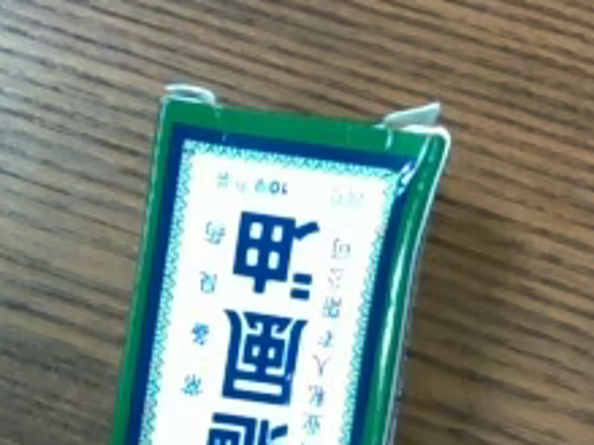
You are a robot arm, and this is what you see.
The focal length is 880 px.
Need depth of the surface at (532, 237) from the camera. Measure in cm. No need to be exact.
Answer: I'd say 12 centimeters.
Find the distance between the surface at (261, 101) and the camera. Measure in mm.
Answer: The depth is 128 millimeters.
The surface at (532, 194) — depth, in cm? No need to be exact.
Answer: Roughly 12 centimeters from the viewpoint.
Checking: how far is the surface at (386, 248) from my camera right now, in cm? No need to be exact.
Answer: It's about 9 centimeters away.
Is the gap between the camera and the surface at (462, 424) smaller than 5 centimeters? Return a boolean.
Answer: False
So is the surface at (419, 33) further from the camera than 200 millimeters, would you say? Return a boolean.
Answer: False
